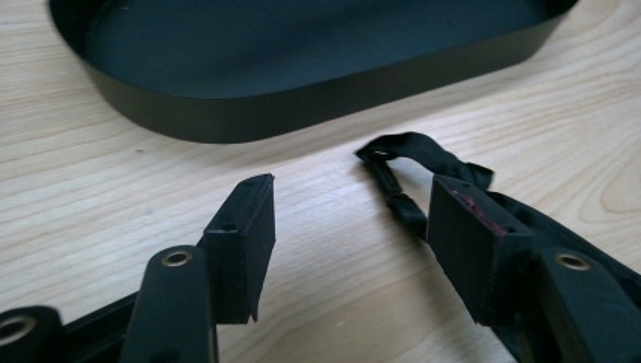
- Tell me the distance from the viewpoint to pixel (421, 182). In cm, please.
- 15.0 centimetres
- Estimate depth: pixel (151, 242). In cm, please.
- 12.5 centimetres
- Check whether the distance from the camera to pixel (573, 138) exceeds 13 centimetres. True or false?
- true
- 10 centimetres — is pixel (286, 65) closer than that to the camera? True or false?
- false
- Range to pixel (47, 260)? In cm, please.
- 11.9 centimetres
